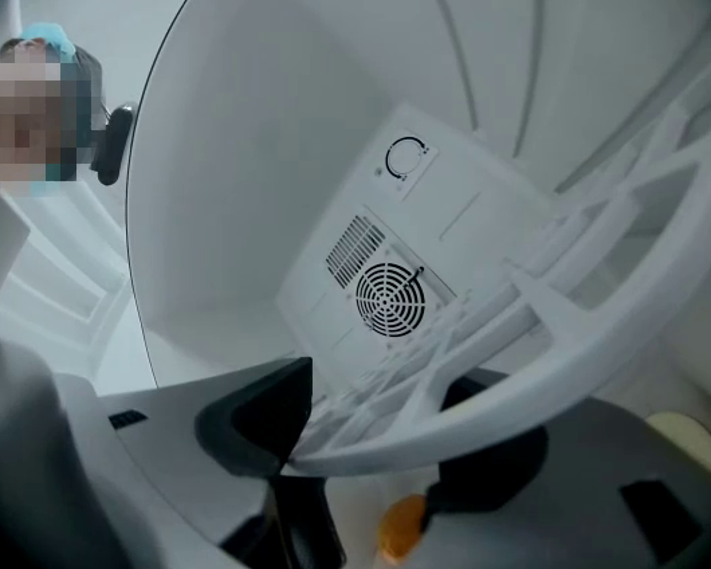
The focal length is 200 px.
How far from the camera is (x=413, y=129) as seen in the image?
16.5 cm

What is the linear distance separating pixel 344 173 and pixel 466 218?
0.469 ft

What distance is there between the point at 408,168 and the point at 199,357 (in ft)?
1.064

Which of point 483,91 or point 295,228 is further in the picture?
point 295,228

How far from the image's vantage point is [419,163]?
171 millimetres

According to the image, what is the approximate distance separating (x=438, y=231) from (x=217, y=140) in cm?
19.9

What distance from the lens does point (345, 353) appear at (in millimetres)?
269

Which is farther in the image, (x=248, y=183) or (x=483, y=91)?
(x=248, y=183)

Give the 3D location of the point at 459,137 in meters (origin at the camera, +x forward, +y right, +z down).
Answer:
(0.143, 0.095, -0.133)

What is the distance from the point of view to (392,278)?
20.5 centimetres

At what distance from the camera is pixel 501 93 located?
0.210ft

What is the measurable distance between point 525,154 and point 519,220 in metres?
0.055

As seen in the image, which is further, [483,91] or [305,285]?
[305,285]

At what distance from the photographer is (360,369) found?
0.258m

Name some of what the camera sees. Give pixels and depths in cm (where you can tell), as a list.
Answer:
- shelf [609,356]
- round fan grille [391,298]: 20.7 cm

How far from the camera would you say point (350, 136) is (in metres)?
0.177

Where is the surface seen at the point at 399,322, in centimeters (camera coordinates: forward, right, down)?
(20.5, 4.5, 4.0)

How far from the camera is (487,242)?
0.151 meters
